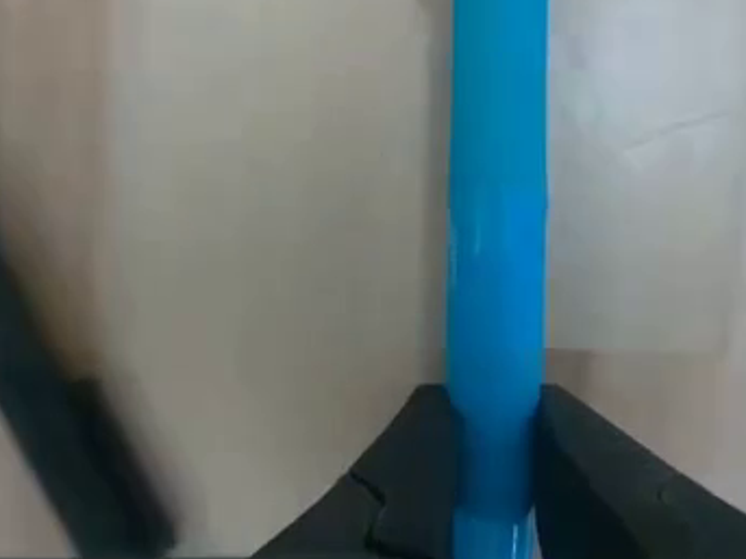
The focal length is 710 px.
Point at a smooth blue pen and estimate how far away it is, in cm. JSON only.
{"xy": [496, 179], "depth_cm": 8.6}
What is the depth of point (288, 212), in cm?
9.8
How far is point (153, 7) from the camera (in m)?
0.092
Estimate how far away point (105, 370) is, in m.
0.100
